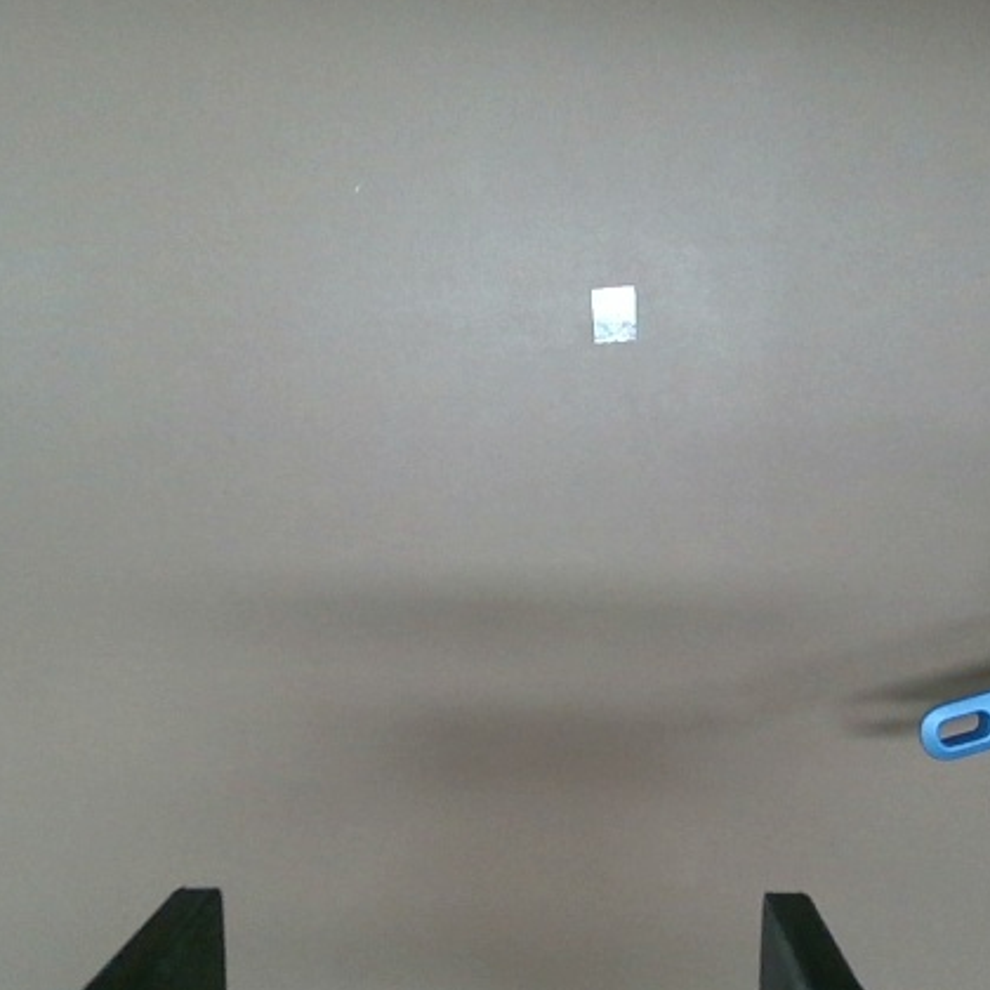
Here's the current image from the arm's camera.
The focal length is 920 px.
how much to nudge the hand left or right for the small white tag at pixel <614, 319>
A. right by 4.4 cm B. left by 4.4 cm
A. right by 4.4 cm
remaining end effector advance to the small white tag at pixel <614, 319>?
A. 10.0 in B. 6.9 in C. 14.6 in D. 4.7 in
C. 14.6 in
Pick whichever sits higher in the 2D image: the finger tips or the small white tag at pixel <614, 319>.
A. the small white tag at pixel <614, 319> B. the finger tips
A. the small white tag at pixel <614, 319>
